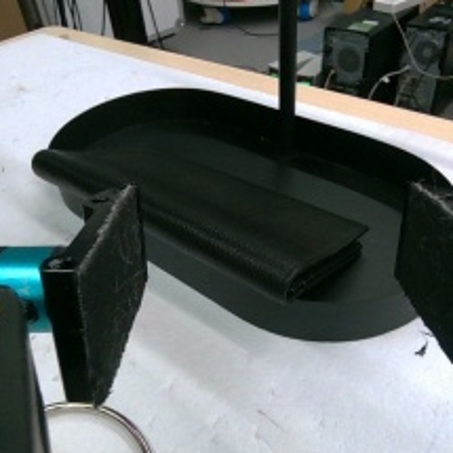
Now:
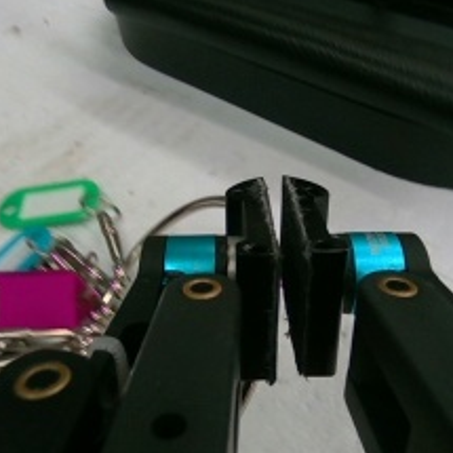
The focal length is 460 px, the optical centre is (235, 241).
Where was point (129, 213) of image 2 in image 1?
hidden
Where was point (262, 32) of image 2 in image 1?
[145, 207]
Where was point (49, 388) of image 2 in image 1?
on the gripper
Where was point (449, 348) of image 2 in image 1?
on the gripper
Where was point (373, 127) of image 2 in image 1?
[232, 287]
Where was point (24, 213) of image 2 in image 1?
out of view
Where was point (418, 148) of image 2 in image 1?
[266, 307]
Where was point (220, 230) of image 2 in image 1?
hidden
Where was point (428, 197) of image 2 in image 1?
[281, 346]
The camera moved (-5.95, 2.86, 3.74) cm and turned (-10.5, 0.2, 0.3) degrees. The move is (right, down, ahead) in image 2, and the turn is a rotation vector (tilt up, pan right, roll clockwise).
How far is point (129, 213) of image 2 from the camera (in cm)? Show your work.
Same point in image 1: hidden, so can't triangulate
Depth by eye ≈ 19.8 cm
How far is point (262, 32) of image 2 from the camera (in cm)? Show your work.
Same point in image 1: (145, 207)
Lens distortion: small
Without the rotation = (145, 207) rotated by (10.5, -0.2, -0.3) degrees = (140, 121)
Disparity in x = 140 - 262 = -122 px
Pixels from centre = 140 - 235 = -95 px
Depth = (focal length × move right - pixels from centre × move ahead) / disparity = (460 × (-5.95) - (-95) × 3.74) / (-122) = (-2737 - (-355.3)) / (-122) = -2381.7 / (-122) = 19.5 cm
